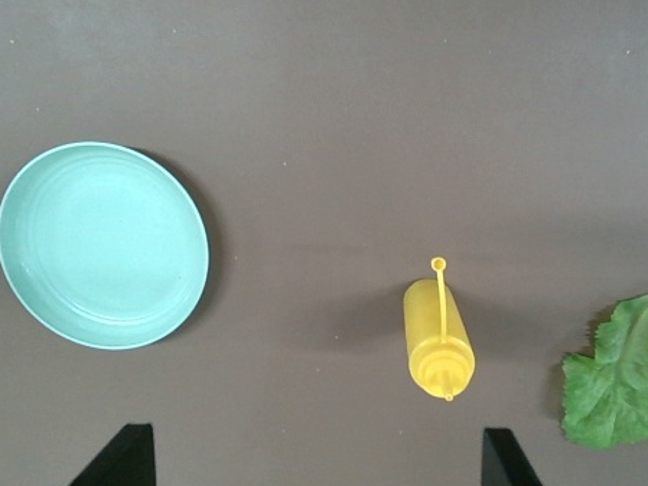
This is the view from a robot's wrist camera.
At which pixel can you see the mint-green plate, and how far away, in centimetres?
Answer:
[104, 245], 53.3cm
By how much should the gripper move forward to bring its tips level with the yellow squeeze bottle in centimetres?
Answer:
22.7
